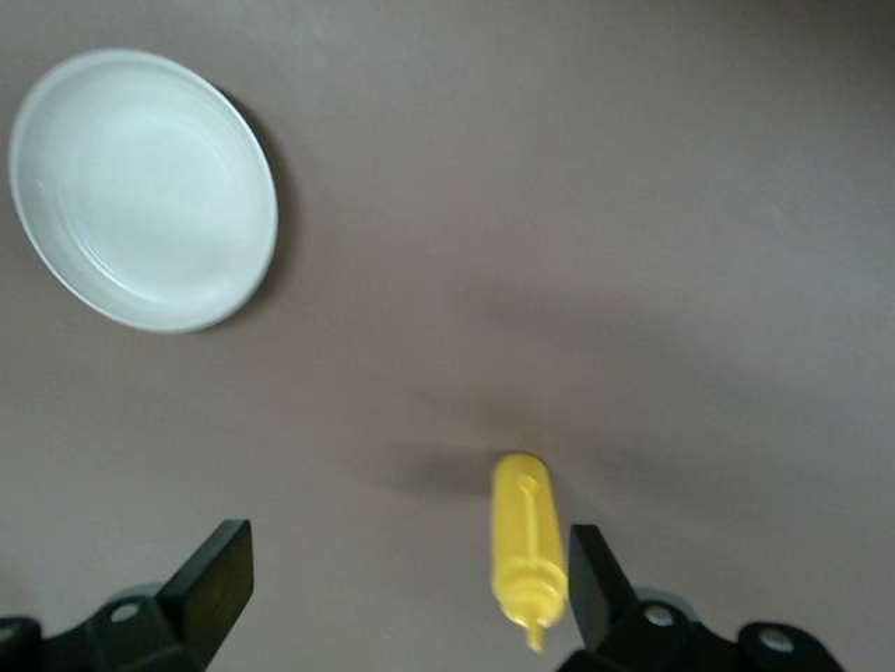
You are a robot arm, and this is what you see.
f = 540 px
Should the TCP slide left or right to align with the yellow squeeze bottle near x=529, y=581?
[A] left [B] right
B
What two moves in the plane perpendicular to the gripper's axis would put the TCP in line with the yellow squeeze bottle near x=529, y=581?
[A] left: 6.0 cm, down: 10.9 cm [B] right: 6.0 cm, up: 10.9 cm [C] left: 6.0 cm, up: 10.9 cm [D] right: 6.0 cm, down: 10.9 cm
D
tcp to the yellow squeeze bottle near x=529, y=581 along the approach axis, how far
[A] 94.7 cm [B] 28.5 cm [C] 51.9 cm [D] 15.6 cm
D
